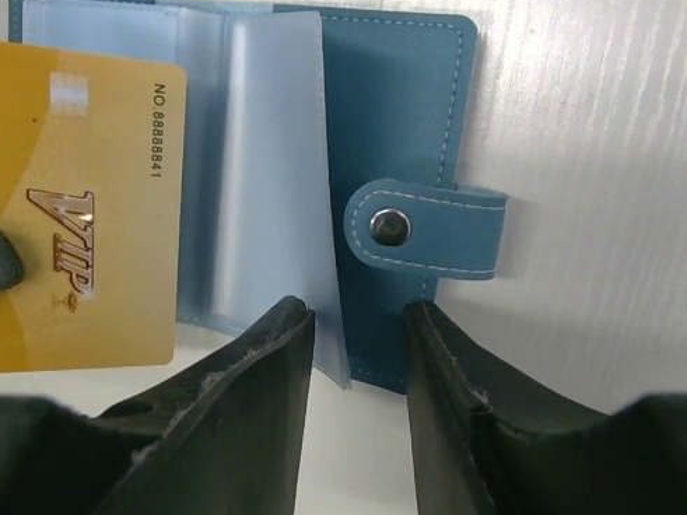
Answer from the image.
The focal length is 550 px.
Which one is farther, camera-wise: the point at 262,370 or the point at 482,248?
The point at 482,248
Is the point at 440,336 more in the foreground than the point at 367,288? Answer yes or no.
Yes
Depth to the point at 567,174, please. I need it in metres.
Roughly 0.145 m
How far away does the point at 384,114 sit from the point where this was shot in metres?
Roughly 0.149 m
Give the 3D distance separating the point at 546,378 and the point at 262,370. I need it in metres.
Roughly 0.098 m
